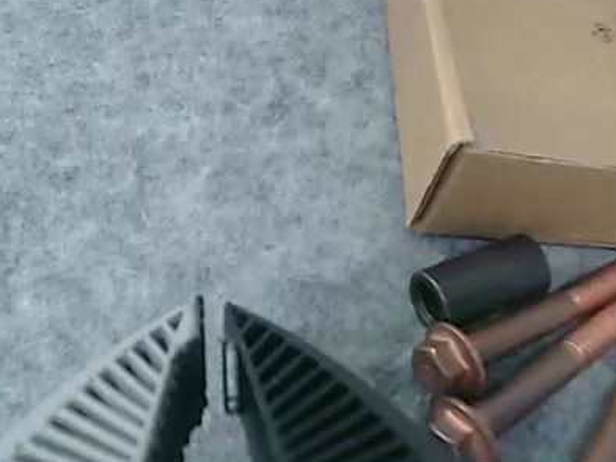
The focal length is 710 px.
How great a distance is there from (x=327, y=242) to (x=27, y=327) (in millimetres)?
78

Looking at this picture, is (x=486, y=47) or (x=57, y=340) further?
(x=486, y=47)

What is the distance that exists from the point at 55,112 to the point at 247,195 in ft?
0.195

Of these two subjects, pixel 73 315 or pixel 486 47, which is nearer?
pixel 73 315

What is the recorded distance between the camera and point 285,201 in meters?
0.194

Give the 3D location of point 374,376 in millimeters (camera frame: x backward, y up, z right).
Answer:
(-175, -35, 16)

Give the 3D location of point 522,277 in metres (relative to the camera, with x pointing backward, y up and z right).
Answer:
(-0.173, -0.011, 0.051)

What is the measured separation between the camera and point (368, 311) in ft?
0.599

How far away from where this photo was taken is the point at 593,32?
25.1cm

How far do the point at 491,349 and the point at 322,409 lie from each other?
0.074 meters

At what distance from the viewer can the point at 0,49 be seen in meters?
0.206

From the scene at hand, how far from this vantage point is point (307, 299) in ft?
0.596

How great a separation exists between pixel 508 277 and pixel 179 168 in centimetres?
9.0

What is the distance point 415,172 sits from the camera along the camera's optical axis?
0.190 m

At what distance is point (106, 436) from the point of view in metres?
0.092

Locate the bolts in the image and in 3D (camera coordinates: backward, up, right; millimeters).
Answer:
(524,329), at (-170, -23, 50)

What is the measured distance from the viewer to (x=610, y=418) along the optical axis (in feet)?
0.561
